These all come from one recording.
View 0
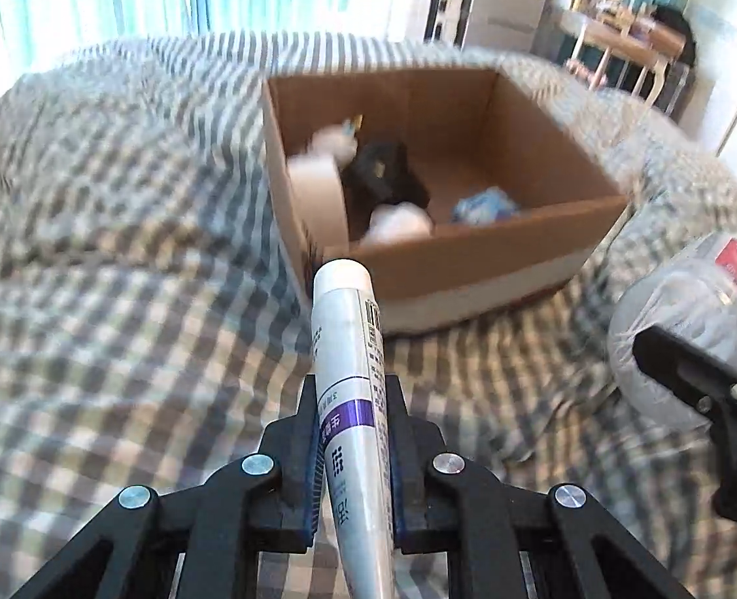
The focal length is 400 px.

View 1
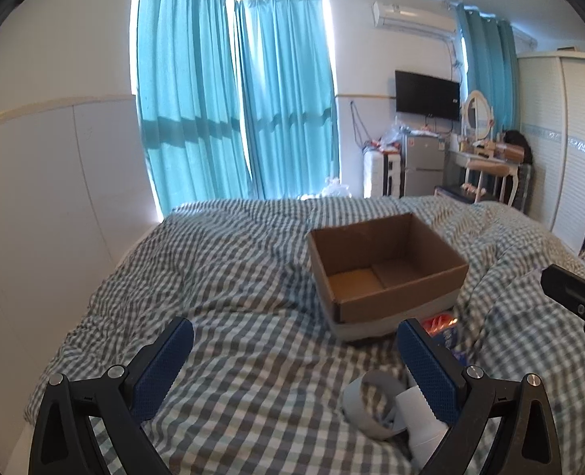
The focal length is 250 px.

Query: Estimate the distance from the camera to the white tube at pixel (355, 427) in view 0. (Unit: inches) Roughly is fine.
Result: The depth is 3 inches.
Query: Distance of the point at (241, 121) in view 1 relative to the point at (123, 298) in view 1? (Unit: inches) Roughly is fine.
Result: That's roughly 86 inches.
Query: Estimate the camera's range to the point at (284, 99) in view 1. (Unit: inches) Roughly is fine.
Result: Somewhere near 86 inches.
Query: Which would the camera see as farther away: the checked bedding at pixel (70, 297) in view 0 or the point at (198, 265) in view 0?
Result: The point at (198, 265) in view 0 is deeper.
